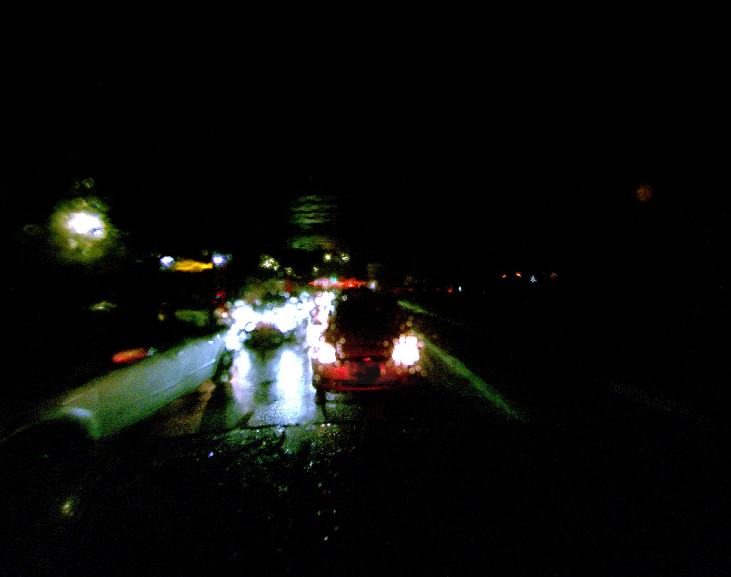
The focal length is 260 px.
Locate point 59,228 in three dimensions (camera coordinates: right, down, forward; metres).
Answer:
(-11.99, -2.46, 10.00)

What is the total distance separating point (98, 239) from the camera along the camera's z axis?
37.8ft

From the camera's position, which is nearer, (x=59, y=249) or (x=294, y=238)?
(x=59, y=249)

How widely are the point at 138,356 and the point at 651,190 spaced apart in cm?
578

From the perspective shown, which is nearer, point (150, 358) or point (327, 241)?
point (150, 358)

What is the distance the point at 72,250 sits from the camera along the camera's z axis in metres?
10.5

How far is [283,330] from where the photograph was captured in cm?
826

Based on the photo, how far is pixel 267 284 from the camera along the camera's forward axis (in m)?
8.16

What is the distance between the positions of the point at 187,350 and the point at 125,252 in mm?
13748

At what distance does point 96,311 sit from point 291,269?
65.3m

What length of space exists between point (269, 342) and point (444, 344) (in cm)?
534

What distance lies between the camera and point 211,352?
13.2ft

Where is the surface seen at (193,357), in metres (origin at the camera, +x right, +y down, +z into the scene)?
(-2.39, 0.92, 3.54)

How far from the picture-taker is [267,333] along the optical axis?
8154 mm

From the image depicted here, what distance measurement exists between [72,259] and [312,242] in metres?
11.8

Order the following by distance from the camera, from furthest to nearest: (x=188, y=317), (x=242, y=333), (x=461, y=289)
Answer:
1. (x=461, y=289)
2. (x=242, y=333)
3. (x=188, y=317)

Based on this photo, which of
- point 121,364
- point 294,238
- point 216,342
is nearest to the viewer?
point 121,364

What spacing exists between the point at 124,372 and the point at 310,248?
66.0ft

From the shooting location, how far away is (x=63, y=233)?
33.4 ft

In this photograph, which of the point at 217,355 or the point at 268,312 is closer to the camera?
the point at 217,355

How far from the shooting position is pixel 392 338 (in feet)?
13.6

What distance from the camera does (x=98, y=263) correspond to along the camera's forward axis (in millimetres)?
11526

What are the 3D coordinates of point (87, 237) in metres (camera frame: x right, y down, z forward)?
(-12.06, -2.30, 11.06)
